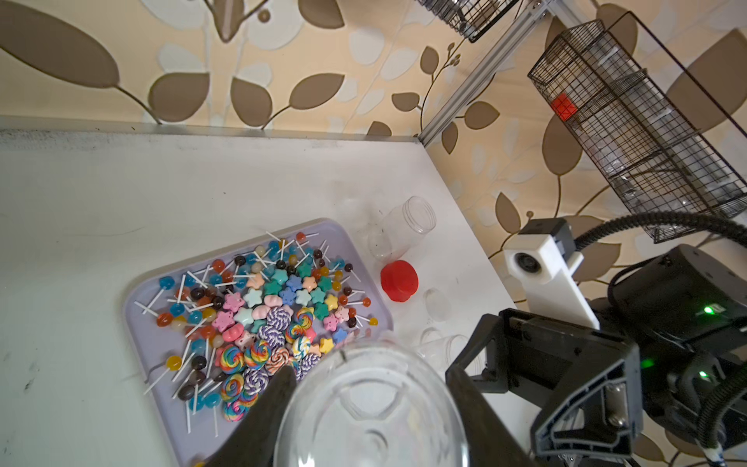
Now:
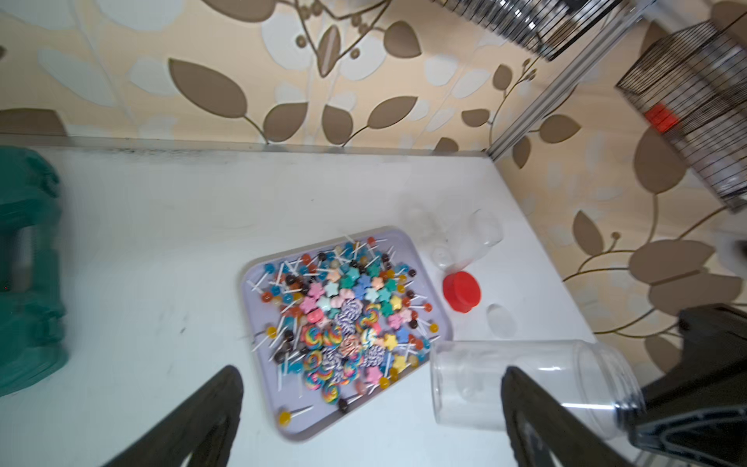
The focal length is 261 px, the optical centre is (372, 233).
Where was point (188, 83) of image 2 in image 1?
[5, 31]
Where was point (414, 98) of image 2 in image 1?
[341, 76]
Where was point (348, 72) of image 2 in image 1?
[257, 38]
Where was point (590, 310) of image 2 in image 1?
[511, 282]
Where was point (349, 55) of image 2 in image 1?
[257, 17]
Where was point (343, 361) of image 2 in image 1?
[272, 379]
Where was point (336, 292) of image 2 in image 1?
[260, 301]
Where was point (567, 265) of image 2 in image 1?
[492, 243]
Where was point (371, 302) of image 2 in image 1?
[303, 306]
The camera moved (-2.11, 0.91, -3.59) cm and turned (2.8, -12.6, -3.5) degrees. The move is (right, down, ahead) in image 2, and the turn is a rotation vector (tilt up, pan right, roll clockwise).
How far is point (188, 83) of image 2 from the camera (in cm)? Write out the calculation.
Match in image 1: (5, 31)
Lens distortion: small, but non-square pixels can throw off triangulation
Estimated depth ~ 38.4 cm
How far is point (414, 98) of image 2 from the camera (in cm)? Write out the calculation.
Match in image 1: (341, 76)
Lens distortion: small, but non-square pixels can throw off triangulation
Estimated depth ~ 56.2 cm
